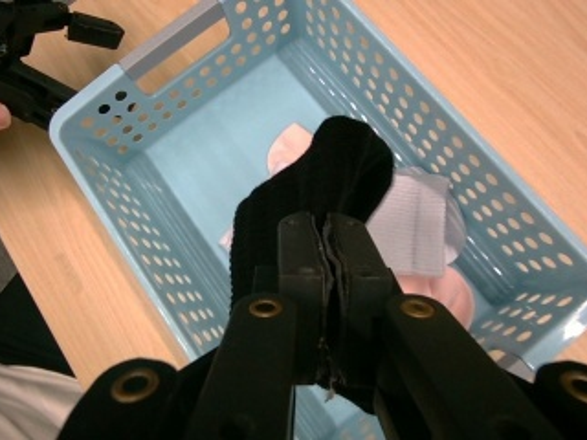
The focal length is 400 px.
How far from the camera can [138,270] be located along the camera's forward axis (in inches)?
9.19

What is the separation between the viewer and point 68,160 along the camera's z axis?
251 mm

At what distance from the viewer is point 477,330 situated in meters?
0.27

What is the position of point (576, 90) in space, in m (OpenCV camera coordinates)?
(0.223, -0.102, 0.317)

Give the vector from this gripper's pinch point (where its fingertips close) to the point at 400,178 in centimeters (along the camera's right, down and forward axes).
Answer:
(7.1, -3.6, 17.7)

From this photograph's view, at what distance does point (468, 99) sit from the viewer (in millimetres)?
323

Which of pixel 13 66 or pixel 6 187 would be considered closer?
pixel 13 66

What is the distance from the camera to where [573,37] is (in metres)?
0.33

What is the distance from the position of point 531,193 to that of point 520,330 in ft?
0.26

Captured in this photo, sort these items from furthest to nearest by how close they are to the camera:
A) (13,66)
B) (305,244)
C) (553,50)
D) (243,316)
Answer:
(553,50)
(13,66)
(305,244)
(243,316)

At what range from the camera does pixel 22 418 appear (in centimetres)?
32.9

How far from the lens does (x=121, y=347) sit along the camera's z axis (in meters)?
0.31

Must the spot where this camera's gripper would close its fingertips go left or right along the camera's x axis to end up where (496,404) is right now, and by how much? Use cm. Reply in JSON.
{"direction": "right", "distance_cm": 1.9}

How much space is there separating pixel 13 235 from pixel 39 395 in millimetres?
143

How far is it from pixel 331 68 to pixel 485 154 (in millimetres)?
154

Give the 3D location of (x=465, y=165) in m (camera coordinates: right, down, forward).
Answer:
(0.110, -0.035, 0.258)

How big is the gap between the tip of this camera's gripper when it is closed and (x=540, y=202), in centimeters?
17.1

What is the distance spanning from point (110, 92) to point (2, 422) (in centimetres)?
28.3

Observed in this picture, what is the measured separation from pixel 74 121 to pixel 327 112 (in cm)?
18.8

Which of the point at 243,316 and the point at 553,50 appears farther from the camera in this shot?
the point at 553,50

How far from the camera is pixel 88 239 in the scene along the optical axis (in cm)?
32.8

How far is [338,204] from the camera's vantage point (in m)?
0.12

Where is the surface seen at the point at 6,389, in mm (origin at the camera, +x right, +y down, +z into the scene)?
(-256, 151, 346)

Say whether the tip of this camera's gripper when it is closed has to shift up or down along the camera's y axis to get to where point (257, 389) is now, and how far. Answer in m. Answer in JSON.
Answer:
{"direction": "down", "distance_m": 0.016}

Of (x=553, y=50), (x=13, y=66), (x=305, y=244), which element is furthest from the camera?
(x=553, y=50)

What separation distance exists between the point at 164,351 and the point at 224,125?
18.8cm

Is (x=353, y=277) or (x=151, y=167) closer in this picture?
(x=353, y=277)
